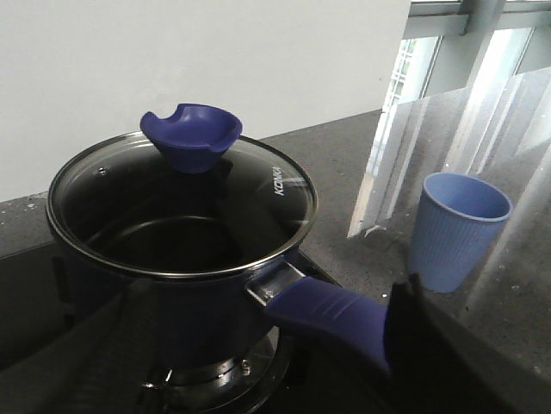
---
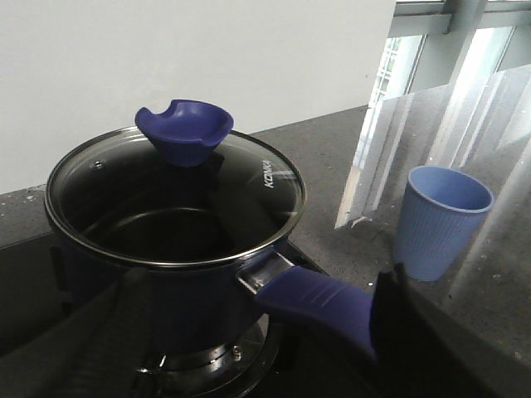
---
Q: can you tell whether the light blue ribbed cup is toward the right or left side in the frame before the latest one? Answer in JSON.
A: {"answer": "right"}
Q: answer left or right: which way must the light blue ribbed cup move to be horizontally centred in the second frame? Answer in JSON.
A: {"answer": "left"}
